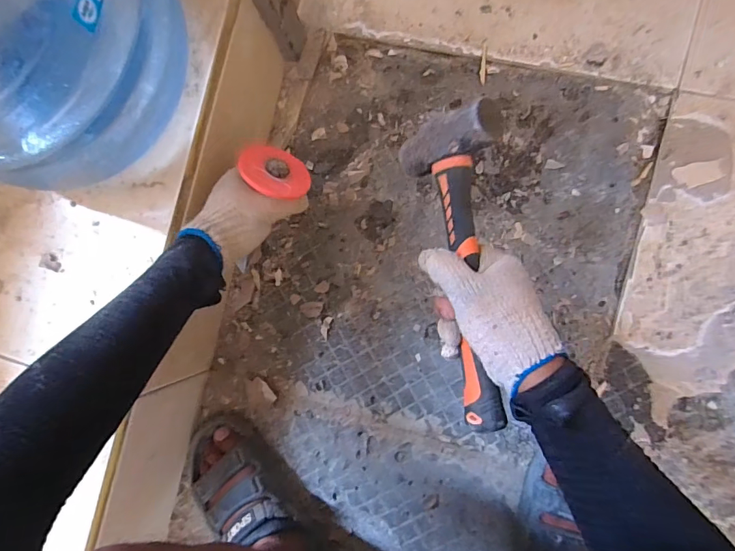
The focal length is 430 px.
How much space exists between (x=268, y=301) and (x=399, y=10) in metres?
0.44

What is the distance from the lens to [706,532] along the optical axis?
0.33 m

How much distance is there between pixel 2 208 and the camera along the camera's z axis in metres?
0.45

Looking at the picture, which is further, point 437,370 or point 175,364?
point 437,370

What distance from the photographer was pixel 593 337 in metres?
0.56

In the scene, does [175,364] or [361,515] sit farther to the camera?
[361,515]

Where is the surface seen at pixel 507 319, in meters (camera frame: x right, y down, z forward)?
(0.108, 0.035, 0.342)

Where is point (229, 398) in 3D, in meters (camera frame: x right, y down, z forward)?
(-0.206, 0.183, 0.621)

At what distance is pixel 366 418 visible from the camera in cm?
58.4

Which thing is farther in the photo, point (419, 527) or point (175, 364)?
point (419, 527)

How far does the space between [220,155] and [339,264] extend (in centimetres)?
20.9

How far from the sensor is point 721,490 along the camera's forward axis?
0.55 m

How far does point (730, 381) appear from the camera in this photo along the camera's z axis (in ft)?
1.79

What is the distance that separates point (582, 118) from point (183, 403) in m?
0.64

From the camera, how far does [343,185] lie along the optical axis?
0.60 meters

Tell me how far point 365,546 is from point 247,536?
0.574 feet

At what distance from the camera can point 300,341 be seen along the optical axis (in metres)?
0.60

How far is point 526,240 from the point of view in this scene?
0.57 m

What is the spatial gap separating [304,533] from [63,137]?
1.809ft

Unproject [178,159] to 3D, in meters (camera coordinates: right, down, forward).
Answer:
(-0.197, -0.120, 0.432)

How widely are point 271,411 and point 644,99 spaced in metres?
0.64
